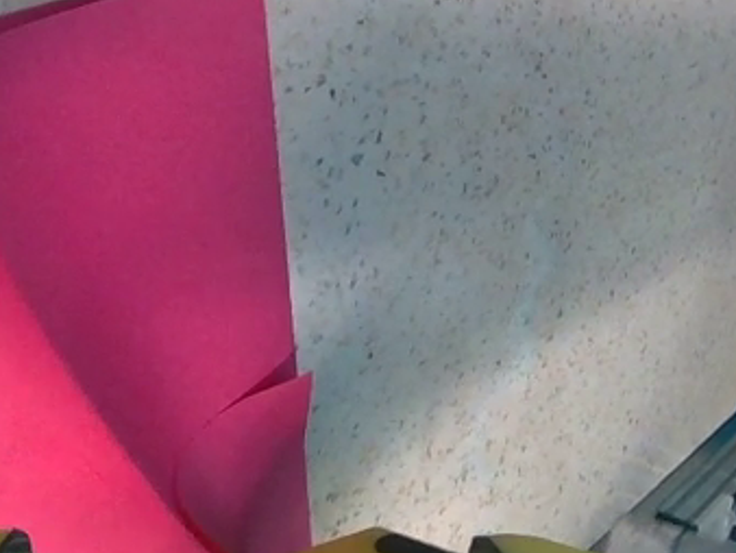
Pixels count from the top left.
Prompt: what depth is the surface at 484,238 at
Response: 290 millimetres

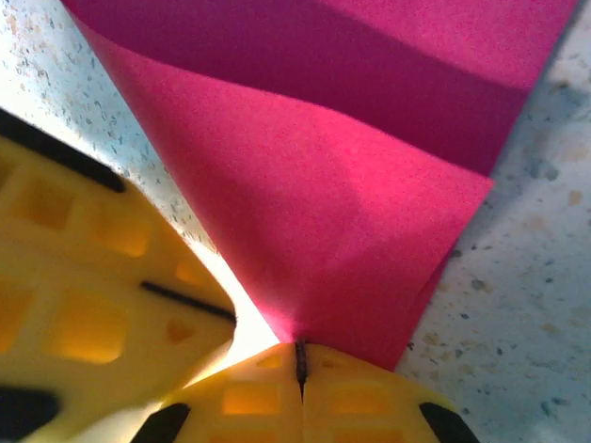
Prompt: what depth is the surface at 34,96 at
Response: 130 millimetres

